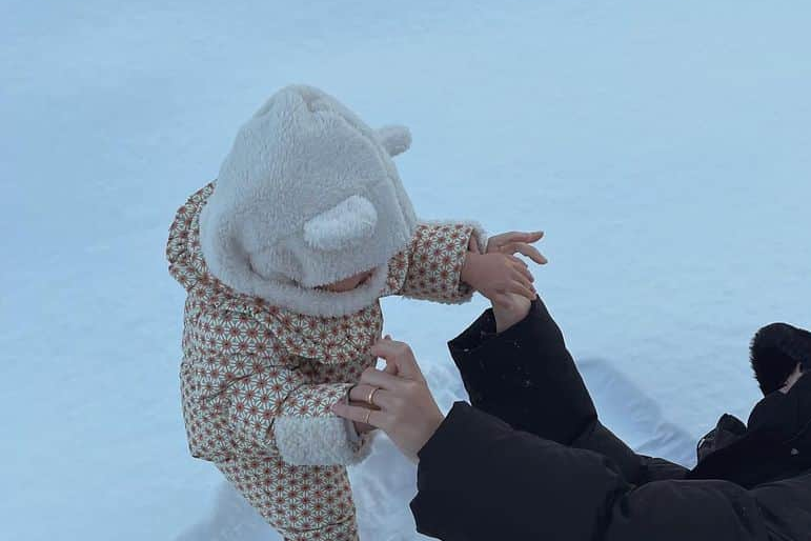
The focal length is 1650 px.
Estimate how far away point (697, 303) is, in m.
2.684
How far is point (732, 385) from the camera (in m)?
2.507
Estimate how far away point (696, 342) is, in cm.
259.8
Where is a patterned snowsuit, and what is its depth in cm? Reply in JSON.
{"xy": [295, 394], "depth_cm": 189.4}
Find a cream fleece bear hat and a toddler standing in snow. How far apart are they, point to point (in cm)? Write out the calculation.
Cream fleece bear hat: pixel (308, 205), depth ≈ 179.1 cm
Toddler standing in snow: pixel (307, 320), depth ≈ 193.5 cm
Difference in the image plane ≈ 11.1 cm
Depth difference = 193.5 - 179.1 = 14.4 cm
Straight-line distance = √(difference in the image plane² + depth difference²) = √(11.1² + 14.4²) = 18.2 cm
